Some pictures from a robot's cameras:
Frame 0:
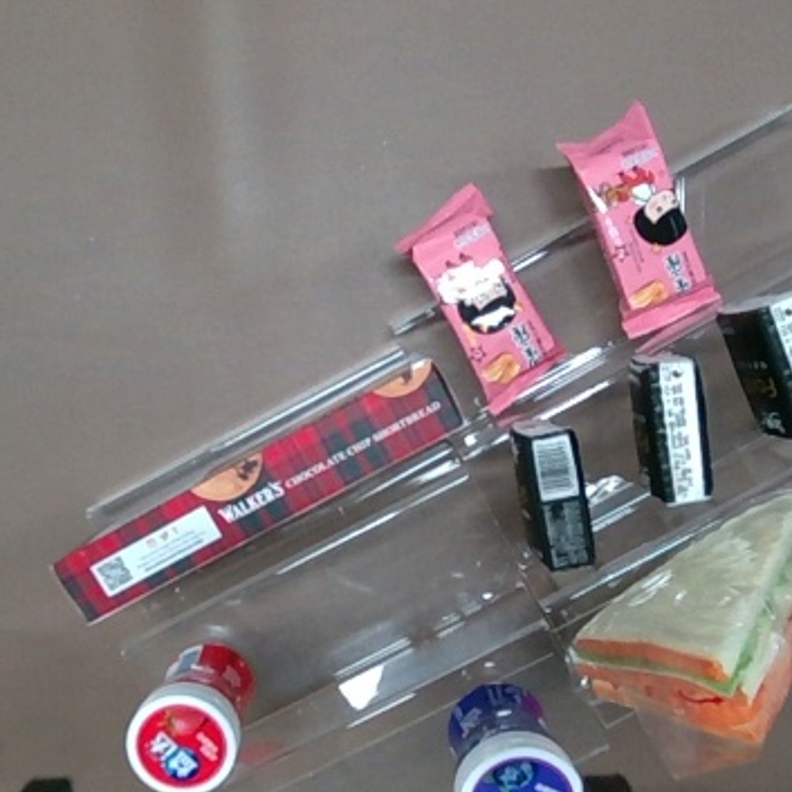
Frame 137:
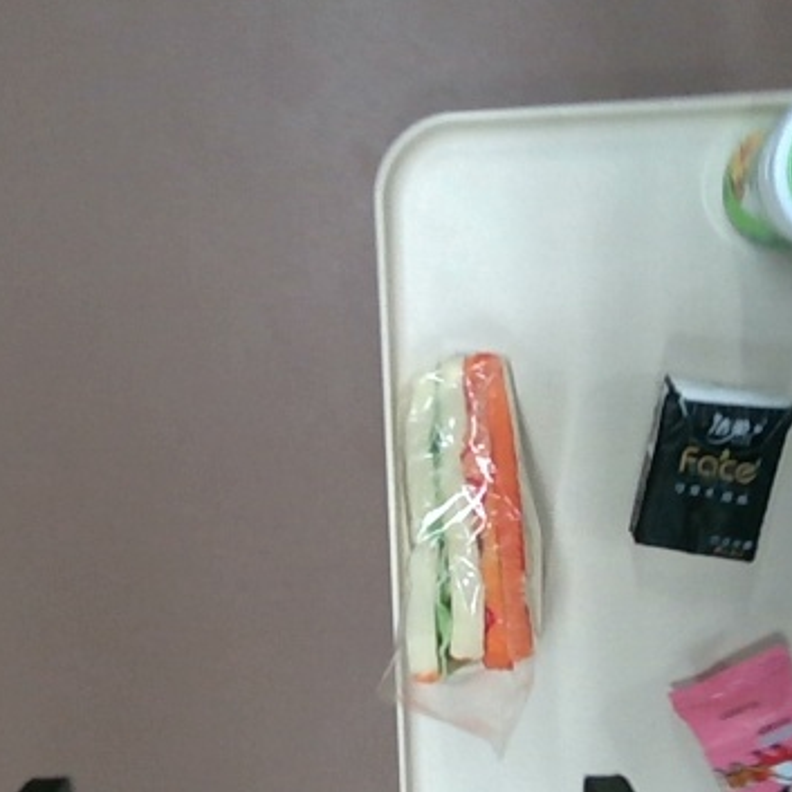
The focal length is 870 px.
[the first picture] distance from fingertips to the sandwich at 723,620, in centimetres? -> Around 25.0 centimetres, I'd say.
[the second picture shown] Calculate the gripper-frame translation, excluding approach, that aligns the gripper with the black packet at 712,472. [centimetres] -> Just 14.4 centimetres to the right and 3.3 centimetres up.
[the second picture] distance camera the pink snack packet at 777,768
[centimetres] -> Its depth is about 38.5 centimetres.
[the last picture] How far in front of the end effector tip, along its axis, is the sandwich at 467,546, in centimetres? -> 22.1 centimetres more.
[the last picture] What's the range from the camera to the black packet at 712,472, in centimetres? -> The depth is 36.5 centimetres.
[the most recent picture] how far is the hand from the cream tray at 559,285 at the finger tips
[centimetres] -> My estimate: 27.9 centimetres.
